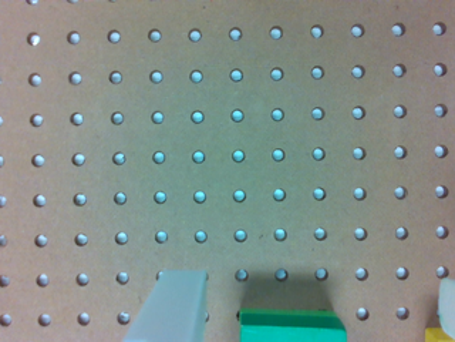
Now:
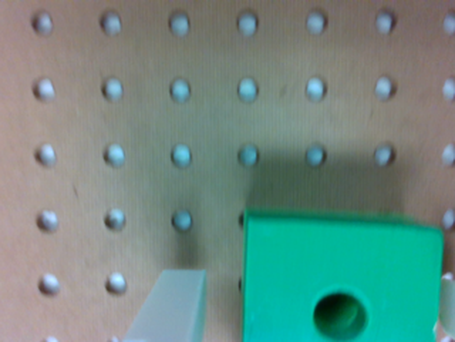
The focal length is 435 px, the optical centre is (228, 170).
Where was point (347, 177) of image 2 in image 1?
[300, 287]
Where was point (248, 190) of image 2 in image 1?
[241, 296]
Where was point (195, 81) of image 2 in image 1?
[209, 232]
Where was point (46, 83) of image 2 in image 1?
[121, 234]
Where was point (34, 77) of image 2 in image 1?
[114, 231]
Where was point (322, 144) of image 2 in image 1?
[284, 268]
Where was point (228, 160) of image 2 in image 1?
[229, 278]
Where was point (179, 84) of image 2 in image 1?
[199, 233]
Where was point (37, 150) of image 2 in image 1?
[115, 274]
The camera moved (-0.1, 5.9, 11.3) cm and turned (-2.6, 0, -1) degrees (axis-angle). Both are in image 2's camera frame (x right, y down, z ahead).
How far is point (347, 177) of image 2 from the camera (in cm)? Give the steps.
Match in image 1: (300, 287)
Lens distortion: small
With the camera's turn undone = (300, 287) rotated by (2.6, 0, 1) degrees = (297, 267)
Disparity in y = 267 - 177 = 90 px
Pixels from centre = 267 - 170 = 97 px
Depth = (focal length * move down - pixels from centre * move ahead) / disparity = (435 * 5.9 - 97 * 11.3) / 90 = (2566.5 - 1096.1) / 90 = 1470.4 / 90 = 16.3 cm
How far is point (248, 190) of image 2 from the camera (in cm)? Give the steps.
Match in image 1: (241, 296)
Lens distortion: small
With the camera's turn undone = (241, 296) rotated by (2.6, 0, 1) degrees = (239, 275)
Disparity in y = 275 - 190 = 85 px
Pixels from centre = 275 - 170 = 105 px
Depth = (focal length * move down - pixels from centre * move ahead) / disparity = (435 * 5.9 - 105 * 11.3) / 85 = (2566.5 - 1186.5) / 85 = 1380 / 85 = 16.2 cm
